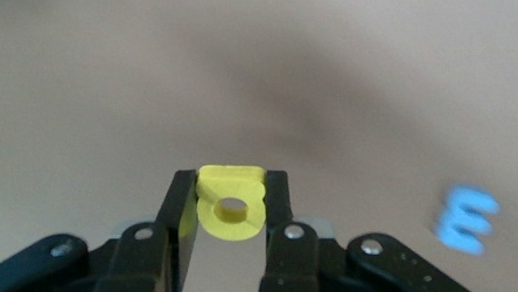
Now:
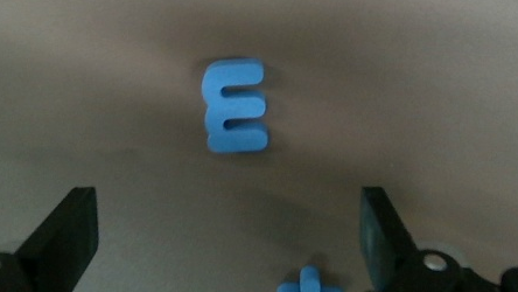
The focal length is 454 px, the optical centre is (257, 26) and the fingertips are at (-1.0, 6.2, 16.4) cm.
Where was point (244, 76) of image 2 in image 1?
[482, 204]
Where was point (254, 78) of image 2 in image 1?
[489, 208]
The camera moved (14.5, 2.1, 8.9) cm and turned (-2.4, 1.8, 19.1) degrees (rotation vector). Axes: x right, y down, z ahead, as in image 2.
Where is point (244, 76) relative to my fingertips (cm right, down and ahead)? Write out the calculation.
Match in image 1: (482, 204)
Lens distortion: small
Corrected for the turn = (482, 204) rotated by (2.4, -1.8, -19.1) degrees = (503, 102)
Shift in x = 503 - 244 = 259 px
Pixels from centre = 503 - 257 = 246 px
Depth = (focal length * move right - pixels from centre * move ahead) / shift = (454 * 14.5 - 246 * 8.9) / 259 = (6583 - 2189.4) / 259 = 4393.6 / 259 = 17.0 cm
Right of the camera = (x - centre x) * depth / focal length = (244 - 257) * 17.0 / 454 = -0.5 cm
Down from the camera = (y - centre y) * depth / focal length = (76 - 26) * 17.0 / 454 = 1.9 cm
From the fingertips = (right, down, depth) - fingertips = (-0.5, 1.9, 17.0) - (-1.0, 6.2, 16.4) = (0.5, -4.3, 0.6) cm
Between the fingers? no
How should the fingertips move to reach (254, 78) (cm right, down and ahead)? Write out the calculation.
Match in image 1: (489, 208)
Lens distortion: small
Corrected for the turn = (489, 208) rotated by (2.4, -1.8, -19.1) degrees = (511, 103)
Shift in x = 511 - 254 = 257 px
Pixels from centre = 511 - 257 = 254 px
Depth = (focal length * move right - pixels from centre * move ahead) / shift = (454 * 14.5 - 254 * 8.9) / 257 = (6583 - 2260.6) / 257 = 4322.4 / 257 = 16.8 cm
Right of the camera = (x - centre x) * depth / focal length = (254 - 257) * 16.8 / 454 = -0.1 cm
Down from the camera = (y - centre y) * depth / focal length = (78 - 26) * 16.8 / 454 = 1.9 cm
From the fingertips = (right, down, depth) - fingertips = (-0.1, 1.9, 16.8) - (-1.0, 6.2, 16.4) = (0.9, -4.3, 0.4) cm
Between the fingers? no
